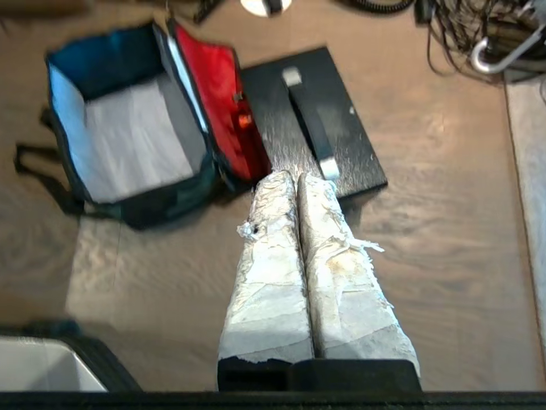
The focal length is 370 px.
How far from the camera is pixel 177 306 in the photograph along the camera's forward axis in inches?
25.43

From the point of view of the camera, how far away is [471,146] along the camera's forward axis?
75.1 cm

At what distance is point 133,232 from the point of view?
676 millimetres

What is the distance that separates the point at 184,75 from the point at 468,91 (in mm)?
587

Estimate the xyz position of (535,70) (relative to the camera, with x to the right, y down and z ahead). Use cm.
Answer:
(55.5, -28.4, 79.6)

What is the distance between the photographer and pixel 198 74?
0.635m

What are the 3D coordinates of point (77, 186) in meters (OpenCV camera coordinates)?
(-0.291, -0.027, 0.534)

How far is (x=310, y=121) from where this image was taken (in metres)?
0.570

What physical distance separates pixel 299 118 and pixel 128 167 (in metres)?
0.346

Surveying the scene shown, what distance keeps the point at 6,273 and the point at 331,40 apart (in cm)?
79.3

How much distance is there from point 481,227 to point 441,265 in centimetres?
11.2

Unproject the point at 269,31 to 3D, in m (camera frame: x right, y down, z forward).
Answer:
(-0.010, -0.378, 0.802)

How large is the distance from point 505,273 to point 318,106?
1.535ft

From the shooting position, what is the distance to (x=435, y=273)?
2.242 ft

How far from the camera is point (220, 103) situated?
2.280 feet

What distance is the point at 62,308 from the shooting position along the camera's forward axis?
63.7cm

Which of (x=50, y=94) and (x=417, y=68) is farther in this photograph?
(x=417, y=68)

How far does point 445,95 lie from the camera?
78.0 centimetres

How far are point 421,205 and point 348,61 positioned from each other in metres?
0.339

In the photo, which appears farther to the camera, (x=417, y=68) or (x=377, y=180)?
(x=417, y=68)
